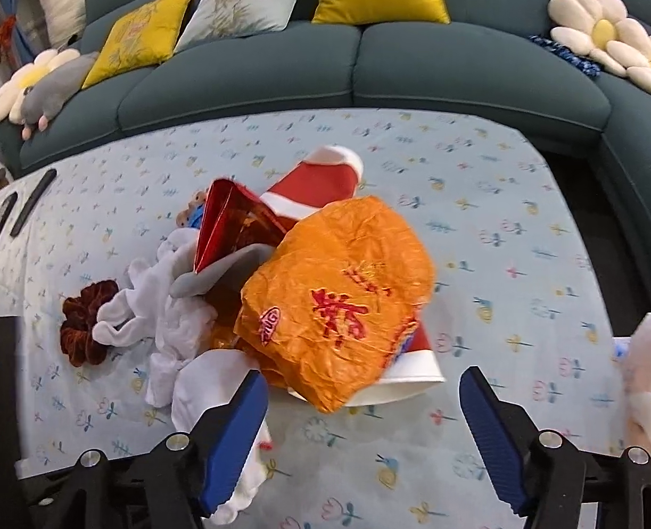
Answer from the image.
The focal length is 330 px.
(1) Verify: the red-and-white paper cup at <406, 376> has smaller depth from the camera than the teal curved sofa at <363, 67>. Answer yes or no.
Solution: Yes
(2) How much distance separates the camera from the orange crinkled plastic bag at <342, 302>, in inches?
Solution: About 6.3 in from the camera.
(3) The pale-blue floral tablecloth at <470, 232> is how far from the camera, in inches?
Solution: I'd estimate 10.4 in.
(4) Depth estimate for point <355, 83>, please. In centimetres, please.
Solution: It's 69.5 cm away.
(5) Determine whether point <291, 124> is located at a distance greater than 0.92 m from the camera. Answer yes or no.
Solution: No
